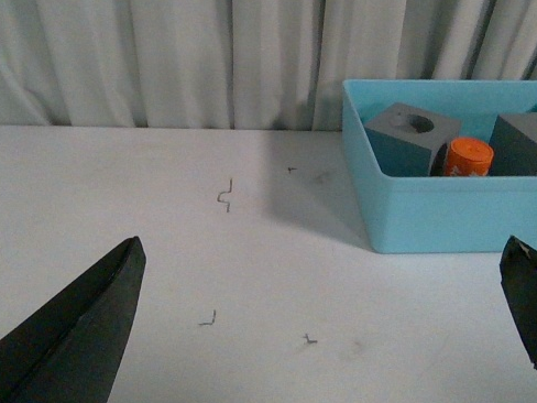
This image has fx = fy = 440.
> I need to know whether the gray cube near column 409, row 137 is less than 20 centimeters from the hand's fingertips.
no
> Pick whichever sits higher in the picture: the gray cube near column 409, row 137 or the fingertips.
the gray cube near column 409, row 137
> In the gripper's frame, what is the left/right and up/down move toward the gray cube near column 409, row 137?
14.6 centimeters right / 16.8 centimeters down
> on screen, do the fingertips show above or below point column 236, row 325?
above
